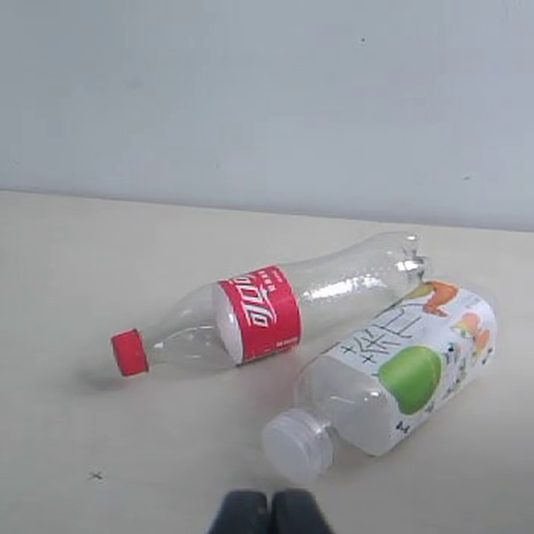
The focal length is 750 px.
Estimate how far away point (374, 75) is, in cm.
68.5
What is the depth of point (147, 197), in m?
0.846
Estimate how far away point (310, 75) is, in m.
0.704
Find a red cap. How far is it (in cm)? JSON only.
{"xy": [130, 350], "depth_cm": 52.9}
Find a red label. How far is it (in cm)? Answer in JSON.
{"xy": [261, 296], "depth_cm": 54.3}
